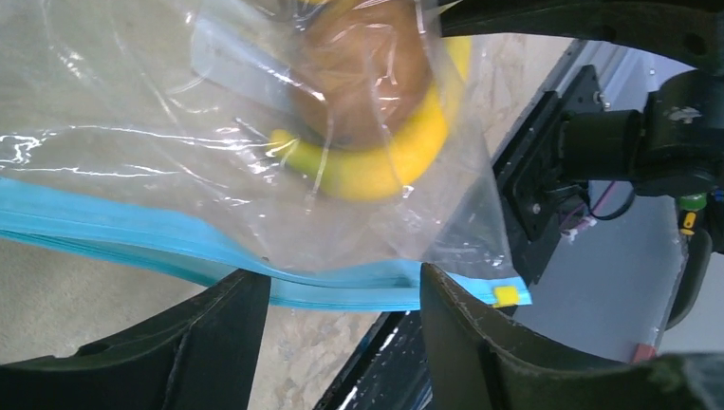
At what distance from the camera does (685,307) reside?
87.6 cm

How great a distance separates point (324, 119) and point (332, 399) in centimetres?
16.5

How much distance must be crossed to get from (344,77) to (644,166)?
258 mm

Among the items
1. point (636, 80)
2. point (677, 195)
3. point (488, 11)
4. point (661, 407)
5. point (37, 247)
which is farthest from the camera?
point (636, 80)

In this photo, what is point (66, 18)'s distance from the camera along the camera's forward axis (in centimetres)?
14.6

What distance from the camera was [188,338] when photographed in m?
0.08

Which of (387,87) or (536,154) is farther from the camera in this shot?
(536,154)

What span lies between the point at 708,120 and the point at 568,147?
0.10 metres

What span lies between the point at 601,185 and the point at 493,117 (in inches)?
8.25

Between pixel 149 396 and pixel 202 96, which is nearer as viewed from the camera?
pixel 149 396

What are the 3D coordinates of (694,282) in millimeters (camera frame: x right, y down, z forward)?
(731, 170, 889)

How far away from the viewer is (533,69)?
0.37 metres

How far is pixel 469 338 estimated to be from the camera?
0.264 feet

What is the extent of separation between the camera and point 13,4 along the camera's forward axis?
0.14 m

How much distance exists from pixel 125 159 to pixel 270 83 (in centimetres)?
7.3

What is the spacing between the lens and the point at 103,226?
12.7cm

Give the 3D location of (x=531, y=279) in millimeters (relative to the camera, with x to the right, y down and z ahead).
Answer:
(160, 70, 384)

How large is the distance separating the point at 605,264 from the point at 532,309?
188 mm

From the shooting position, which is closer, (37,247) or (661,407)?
(661,407)

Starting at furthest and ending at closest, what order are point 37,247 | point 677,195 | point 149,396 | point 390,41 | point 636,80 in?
point 636,80
point 677,195
point 390,41
point 37,247
point 149,396

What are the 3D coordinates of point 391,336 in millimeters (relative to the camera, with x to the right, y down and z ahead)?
(19, 87, 272)

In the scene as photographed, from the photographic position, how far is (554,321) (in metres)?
0.42

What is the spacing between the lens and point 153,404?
6.4 cm
